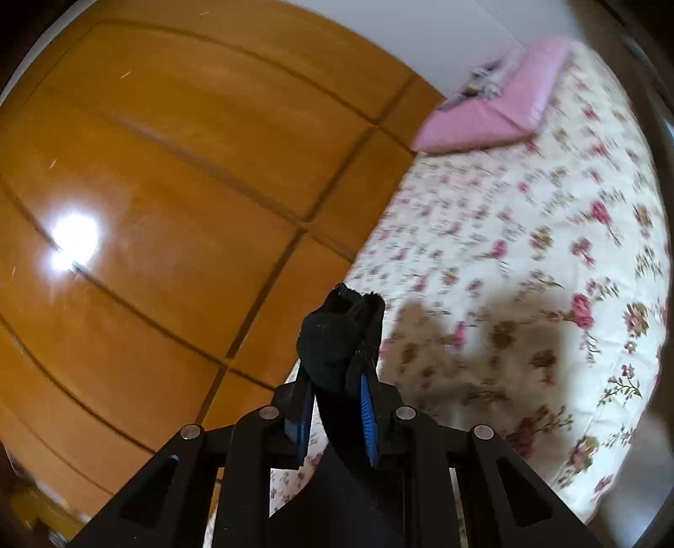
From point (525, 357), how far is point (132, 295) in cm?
68.0

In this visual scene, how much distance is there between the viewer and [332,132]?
0.566m

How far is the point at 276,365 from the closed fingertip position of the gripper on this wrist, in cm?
49.4

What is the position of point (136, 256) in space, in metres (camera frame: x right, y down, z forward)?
(-0.448, -0.081, 0.457)

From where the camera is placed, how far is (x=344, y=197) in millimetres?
595

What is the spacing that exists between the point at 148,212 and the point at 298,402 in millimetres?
595

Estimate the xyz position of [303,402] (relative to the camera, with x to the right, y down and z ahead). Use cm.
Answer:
(-1.1, 3.8, 8.4)

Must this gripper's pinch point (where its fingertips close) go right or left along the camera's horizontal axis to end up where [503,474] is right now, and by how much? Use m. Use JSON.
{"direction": "right", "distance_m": 0.046}

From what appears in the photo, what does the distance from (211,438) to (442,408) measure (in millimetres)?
185

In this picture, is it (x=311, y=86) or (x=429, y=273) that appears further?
(x=311, y=86)

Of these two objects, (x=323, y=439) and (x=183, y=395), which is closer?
(x=323, y=439)

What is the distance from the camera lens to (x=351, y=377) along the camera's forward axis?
100 millimetres

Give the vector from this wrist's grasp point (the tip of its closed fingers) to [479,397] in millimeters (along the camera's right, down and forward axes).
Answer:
(108, 42, 32)

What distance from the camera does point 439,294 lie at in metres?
0.278

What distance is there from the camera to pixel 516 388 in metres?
0.138

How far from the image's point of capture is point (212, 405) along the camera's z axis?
54.4 cm

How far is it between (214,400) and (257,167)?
0.562m

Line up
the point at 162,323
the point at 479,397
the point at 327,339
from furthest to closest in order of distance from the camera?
the point at 162,323, the point at 479,397, the point at 327,339

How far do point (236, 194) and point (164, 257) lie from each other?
21.3cm

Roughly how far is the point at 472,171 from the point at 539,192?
166 mm

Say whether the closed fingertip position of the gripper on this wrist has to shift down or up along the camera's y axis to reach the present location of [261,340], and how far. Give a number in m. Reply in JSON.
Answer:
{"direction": "down", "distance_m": 0.073}

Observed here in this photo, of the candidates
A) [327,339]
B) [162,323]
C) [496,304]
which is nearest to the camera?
[327,339]

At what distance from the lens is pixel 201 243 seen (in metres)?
0.503

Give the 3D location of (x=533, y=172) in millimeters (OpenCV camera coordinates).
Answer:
(231, -140, 210)

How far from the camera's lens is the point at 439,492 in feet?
0.140

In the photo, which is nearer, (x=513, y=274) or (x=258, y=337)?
(x=513, y=274)

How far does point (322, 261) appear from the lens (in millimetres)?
595
